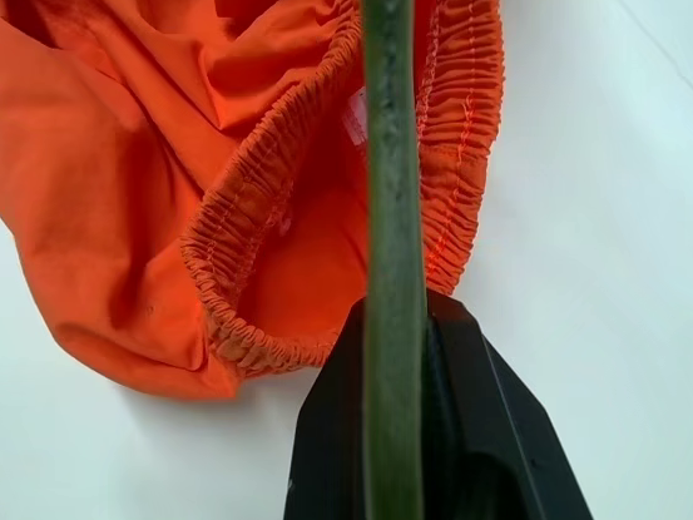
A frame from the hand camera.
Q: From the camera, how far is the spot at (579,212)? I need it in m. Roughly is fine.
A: Looks like 0.22 meters.
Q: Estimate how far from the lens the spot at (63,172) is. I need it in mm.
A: It's about 133 millimeters away.
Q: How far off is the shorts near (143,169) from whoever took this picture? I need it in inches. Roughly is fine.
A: I'd say 6 inches.
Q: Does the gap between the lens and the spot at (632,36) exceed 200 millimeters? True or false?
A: True.
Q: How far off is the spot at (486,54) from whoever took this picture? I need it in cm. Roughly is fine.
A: 12 centimeters, roughly.
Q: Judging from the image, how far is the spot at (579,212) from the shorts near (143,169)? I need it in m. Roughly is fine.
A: They're about 0.18 meters apart.
